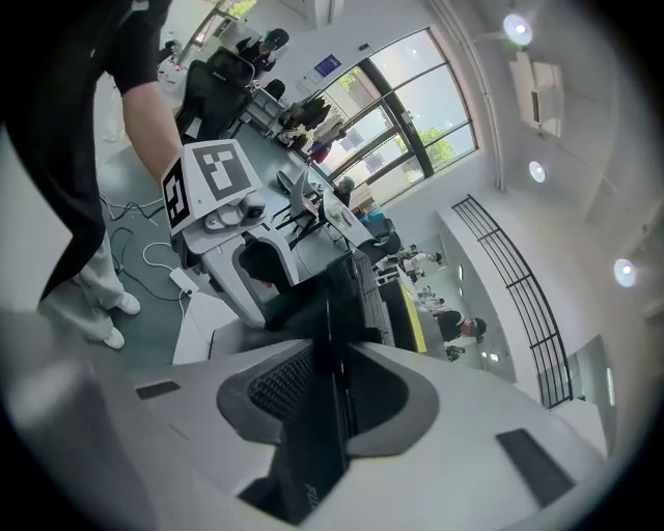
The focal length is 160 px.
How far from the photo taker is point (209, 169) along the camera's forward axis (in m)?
0.123

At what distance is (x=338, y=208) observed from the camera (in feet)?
5.402

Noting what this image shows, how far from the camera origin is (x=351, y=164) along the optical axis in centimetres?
374.7

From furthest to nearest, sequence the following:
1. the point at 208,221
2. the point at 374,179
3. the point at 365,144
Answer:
the point at 374,179 → the point at 365,144 → the point at 208,221

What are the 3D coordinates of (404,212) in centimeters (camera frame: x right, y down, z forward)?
(224.9, -161.0, 443.5)

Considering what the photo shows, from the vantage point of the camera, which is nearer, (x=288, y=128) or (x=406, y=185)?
(x=288, y=128)

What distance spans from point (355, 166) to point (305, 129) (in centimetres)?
164.6

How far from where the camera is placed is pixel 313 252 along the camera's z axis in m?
2.378

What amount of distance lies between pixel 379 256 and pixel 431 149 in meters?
4.314

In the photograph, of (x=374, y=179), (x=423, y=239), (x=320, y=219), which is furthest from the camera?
(x=423, y=239)

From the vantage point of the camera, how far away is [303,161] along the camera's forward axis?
3410 mm

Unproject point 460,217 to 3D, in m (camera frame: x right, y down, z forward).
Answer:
(3.930, -1.437, 3.878)

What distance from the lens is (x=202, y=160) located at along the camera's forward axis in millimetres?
118

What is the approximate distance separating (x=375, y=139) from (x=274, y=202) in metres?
3.176

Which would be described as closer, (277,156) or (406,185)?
(277,156)

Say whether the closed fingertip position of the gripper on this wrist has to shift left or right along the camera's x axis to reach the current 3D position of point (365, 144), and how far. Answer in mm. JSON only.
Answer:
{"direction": "right", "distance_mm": 890}

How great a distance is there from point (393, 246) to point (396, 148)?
3873 millimetres

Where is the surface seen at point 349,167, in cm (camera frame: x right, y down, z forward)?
(49.3, -261.4, 382.1)

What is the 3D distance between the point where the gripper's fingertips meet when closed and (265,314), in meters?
0.090

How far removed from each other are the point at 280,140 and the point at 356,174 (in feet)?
7.098

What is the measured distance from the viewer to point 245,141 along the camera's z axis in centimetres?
210.7

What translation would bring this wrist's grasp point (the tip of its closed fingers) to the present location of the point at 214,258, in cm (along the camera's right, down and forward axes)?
(-11.3, -5.9, 3.3)

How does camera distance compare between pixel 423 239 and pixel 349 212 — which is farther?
pixel 423 239

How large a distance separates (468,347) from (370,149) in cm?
582.3

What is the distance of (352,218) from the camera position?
1.895 m

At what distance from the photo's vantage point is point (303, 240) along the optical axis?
2.317 meters
